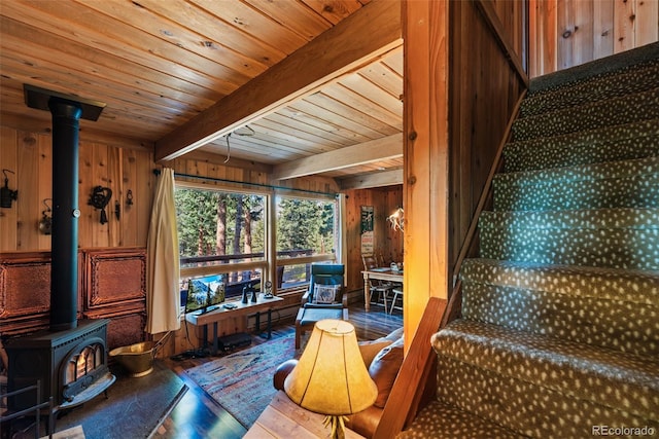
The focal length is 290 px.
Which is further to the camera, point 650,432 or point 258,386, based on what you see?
point 258,386

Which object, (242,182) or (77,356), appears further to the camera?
(242,182)

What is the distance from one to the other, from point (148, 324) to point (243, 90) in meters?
2.66

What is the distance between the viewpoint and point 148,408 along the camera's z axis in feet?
7.49

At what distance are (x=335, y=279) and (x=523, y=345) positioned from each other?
3526 mm

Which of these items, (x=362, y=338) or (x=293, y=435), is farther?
(x=362, y=338)

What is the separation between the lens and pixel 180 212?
352 cm

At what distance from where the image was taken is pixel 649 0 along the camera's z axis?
2039mm

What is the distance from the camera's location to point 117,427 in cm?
207

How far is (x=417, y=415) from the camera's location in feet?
2.83

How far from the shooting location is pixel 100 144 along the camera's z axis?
9.35 ft

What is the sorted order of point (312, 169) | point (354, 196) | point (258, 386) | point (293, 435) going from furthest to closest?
point (354, 196) → point (312, 169) → point (258, 386) → point (293, 435)

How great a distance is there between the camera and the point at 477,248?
1250mm

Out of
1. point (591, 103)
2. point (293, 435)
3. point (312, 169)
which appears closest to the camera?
point (293, 435)

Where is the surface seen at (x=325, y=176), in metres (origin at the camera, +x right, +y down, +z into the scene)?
(-0.06, -0.77, 5.18)

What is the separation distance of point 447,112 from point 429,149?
0.44 ft

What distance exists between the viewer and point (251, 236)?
4.19m

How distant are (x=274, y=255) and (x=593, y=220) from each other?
3.80 metres

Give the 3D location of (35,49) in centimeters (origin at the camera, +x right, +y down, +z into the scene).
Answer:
(-148, -85, 146)

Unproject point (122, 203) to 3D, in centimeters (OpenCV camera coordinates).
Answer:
(-214, -17, 299)

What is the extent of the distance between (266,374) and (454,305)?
8.25 feet

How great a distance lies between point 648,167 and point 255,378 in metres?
3.12

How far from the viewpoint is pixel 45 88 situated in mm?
1876
